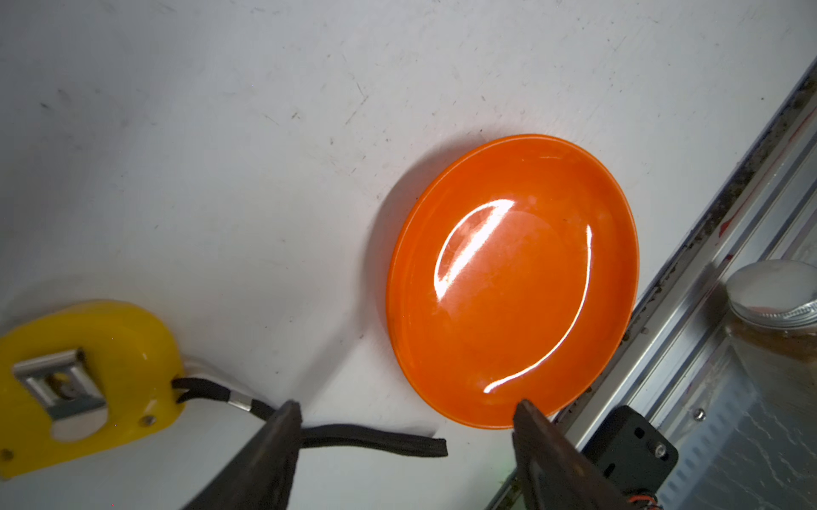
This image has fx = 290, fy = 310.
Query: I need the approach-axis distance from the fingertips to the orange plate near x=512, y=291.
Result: about 7.9 centimetres
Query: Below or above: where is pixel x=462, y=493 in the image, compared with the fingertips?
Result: below
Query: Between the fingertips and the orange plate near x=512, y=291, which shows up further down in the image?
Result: the fingertips
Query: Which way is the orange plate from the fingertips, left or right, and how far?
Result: right: 6.4 centimetres
